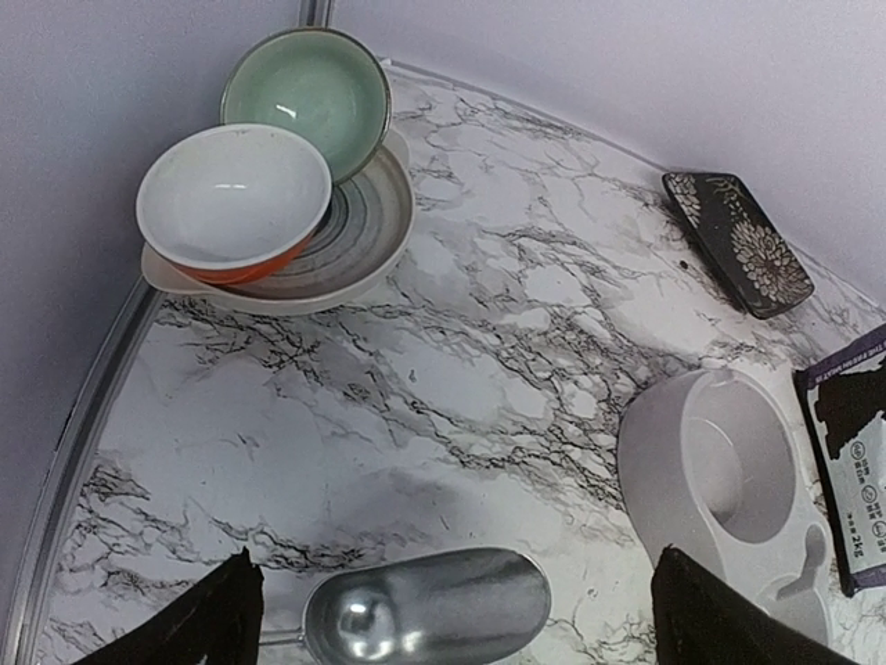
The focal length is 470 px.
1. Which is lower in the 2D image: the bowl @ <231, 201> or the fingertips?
the fingertips
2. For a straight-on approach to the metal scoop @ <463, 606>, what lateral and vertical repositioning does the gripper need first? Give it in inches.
right by 0.2, down by 3.9
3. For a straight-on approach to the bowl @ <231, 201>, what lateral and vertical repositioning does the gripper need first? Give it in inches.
left by 5.6, up by 2.2
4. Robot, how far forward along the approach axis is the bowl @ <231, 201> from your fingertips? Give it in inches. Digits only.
8.5
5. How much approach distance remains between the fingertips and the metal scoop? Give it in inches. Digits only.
2.3
